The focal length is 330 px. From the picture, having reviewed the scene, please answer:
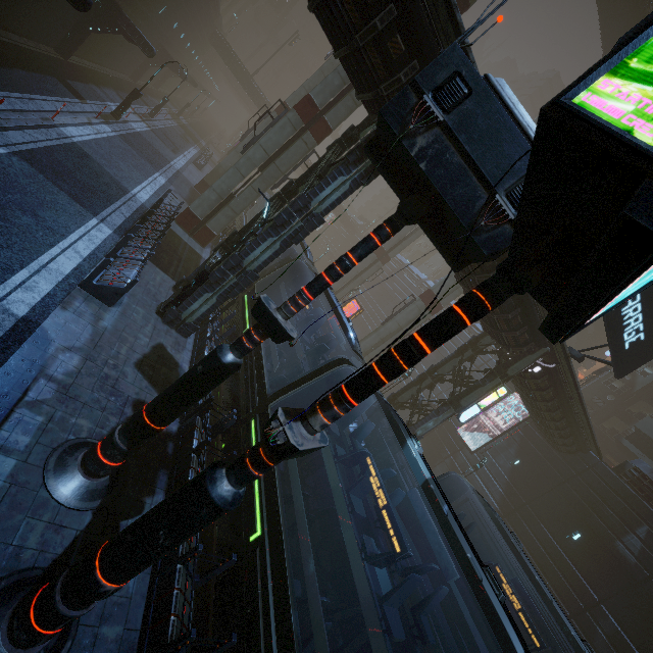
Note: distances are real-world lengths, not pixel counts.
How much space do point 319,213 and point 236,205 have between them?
1035cm

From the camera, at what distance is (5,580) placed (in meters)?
4.58

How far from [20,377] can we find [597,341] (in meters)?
64.4

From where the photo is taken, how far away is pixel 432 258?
7194 centimetres

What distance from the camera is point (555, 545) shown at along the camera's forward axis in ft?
72.1

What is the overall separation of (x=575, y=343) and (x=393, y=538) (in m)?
57.7

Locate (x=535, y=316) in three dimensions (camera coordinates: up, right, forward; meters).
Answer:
(0.44, 9.57, 14.98)

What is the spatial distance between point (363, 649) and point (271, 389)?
7536mm

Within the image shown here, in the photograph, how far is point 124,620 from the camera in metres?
5.43

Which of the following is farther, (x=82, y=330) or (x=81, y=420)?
(x=82, y=330)

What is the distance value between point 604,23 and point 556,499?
150 ft

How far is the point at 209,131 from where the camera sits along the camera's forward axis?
71312 millimetres

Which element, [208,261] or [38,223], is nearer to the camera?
[38,223]

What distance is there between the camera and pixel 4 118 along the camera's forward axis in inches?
458

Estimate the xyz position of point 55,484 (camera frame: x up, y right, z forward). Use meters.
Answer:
(-2.79, -4.80, 5.78)

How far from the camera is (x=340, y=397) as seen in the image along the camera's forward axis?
3.34 metres

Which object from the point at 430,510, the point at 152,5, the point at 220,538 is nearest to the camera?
the point at 220,538

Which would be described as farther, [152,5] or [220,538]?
[152,5]

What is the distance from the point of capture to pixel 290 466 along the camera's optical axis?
313 inches

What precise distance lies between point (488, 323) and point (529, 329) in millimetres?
1851

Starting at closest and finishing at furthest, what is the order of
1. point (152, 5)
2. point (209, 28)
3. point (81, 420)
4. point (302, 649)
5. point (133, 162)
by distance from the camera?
1. point (302, 649)
2. point (81, 420)
3. point (133, 162)
4. point (152, 5)
5. point (209, 28)

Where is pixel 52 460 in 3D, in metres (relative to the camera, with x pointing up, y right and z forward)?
(-2.46, -5.02, 5.98)

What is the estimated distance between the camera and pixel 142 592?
5.89 meters
